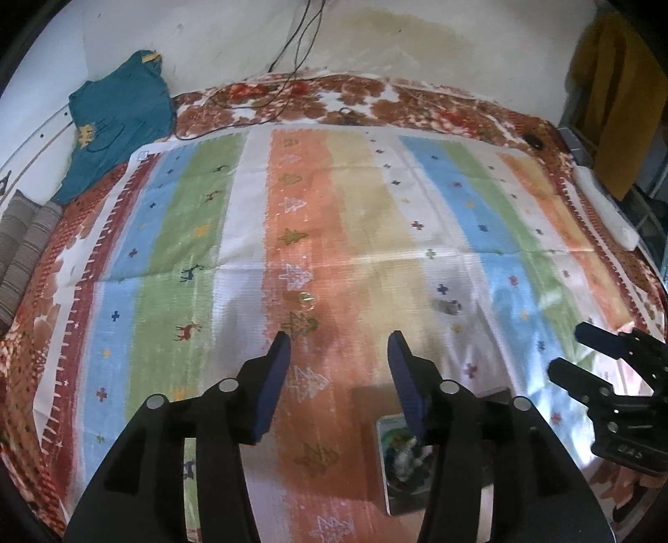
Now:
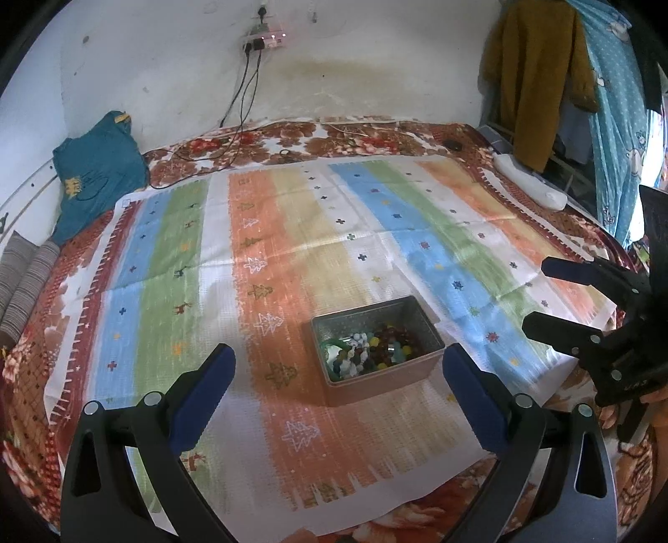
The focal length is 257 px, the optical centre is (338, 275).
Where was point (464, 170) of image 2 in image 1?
[546, 176]
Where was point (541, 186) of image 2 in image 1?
[616, 216]
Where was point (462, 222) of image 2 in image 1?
[548, 250]
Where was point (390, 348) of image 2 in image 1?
hidden
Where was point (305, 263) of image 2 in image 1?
[366, 287]
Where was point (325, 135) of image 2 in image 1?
[395, 98]
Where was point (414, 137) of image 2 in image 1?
[495, 123]
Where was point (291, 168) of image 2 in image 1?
[353, 132]
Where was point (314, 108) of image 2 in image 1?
[384, 65]
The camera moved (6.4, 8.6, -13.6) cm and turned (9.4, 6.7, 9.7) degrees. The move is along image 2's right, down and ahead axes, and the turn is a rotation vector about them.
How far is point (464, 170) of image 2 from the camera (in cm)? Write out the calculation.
Match in image 1: (546, 176)
Lens distortion: too large to triangulate
Depth ≈ 86.9 cm
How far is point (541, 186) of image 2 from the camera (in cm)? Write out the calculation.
Match in image 1: (616, 216)
Lens distortion: too large to triangulate
Depth ≈ 76.5 cm
